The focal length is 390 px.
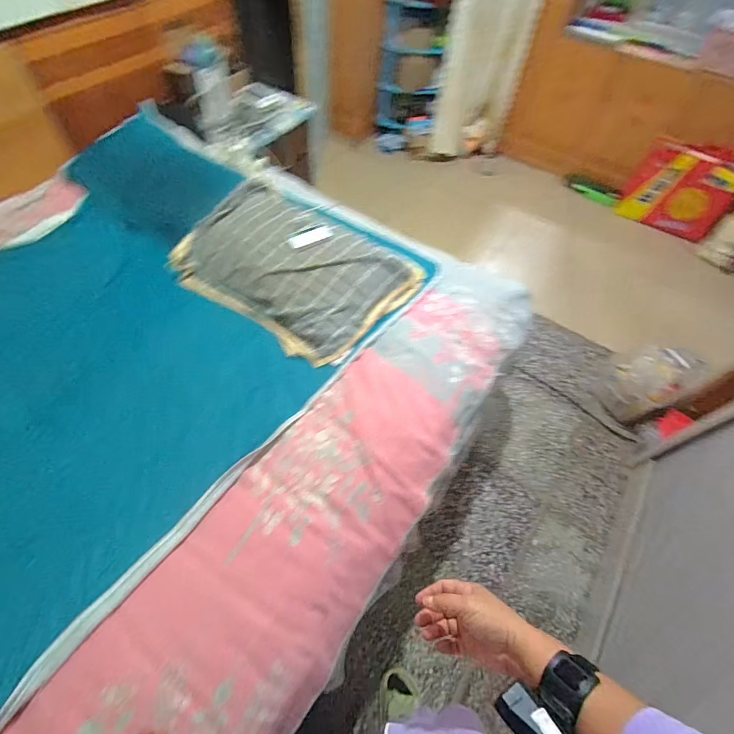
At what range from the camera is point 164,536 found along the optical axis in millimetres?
715

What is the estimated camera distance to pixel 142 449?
830 mm

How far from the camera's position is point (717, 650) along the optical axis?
76.9 centimetres

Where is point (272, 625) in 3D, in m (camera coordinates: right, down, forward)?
(-0.168, 0.458, 0.673)

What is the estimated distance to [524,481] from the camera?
137.8cm

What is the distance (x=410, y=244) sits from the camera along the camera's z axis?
1186mm

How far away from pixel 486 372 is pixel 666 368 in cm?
96.6

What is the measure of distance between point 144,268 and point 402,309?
846 mm

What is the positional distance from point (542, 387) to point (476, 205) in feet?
4.556

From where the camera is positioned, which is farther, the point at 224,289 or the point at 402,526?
the point at 224,289

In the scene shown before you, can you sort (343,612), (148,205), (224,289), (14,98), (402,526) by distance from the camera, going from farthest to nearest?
(14,98) > (148,205) > (224,289) > (402,526) > (343,612)

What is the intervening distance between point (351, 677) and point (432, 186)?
259.8 centimetres

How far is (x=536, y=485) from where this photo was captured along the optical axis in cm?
137.1

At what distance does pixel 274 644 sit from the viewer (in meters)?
0.660

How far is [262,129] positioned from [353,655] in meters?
1.771

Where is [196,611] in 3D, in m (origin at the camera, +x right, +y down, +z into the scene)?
(-0.300, 0.429, 0.662)

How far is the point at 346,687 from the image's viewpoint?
3.344 ft

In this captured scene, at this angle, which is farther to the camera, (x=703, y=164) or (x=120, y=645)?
(x=703, y=164)

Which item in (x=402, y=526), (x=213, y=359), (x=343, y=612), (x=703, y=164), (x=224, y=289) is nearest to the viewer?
(x=343, y=612)

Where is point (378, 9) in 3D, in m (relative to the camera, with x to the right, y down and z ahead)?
(0.055, -1.963, 2.211)

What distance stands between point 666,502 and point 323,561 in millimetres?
1024

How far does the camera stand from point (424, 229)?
2.726 metres

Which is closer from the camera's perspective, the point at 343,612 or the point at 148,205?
the point at 343,612
